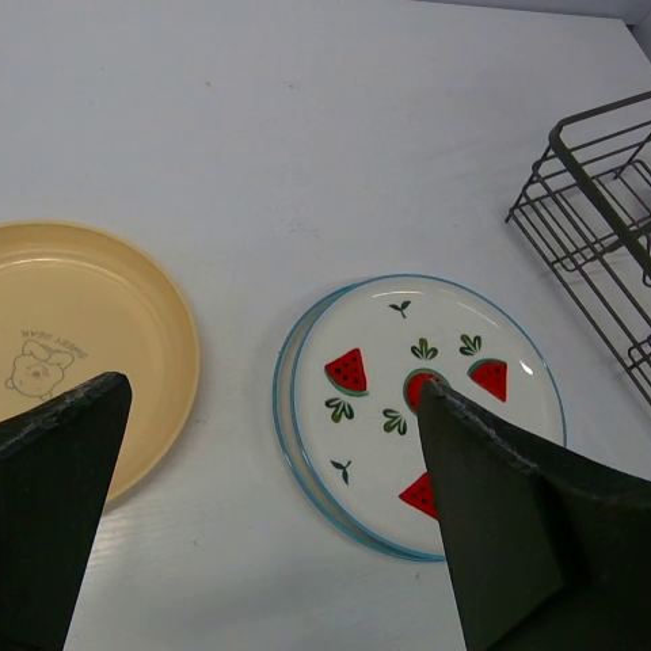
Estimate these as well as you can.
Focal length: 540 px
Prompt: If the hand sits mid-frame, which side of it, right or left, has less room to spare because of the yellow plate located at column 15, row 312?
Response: Left

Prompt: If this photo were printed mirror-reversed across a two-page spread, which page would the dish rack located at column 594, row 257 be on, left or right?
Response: Left

